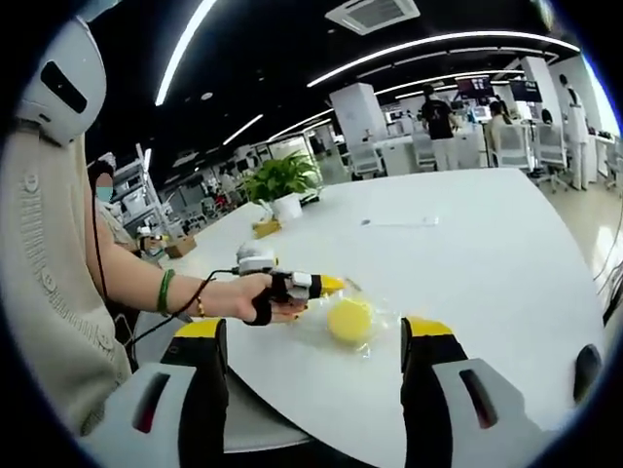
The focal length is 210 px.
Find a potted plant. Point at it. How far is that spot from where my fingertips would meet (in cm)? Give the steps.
Where the fingertips would meet: pixel (329, 314), depth ≈ 12.8 cm
Potted plant: pixel (277, 184), depth ≈ 91.2 cm
Ahead = object depth - fingertip depth = 91.2 - 12.8 = 78.4 cm
Right of the fingertips ≈ -17.0 cm
Down from the fingertips ≈ -26.4 cm
Total distance = √(ahead² + right² + down²) = √(78.4² + (-17.0)² + (-26.4)²) = 84.5 cm
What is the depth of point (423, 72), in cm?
409.6
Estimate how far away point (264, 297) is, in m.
0.312
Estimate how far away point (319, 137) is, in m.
5.580
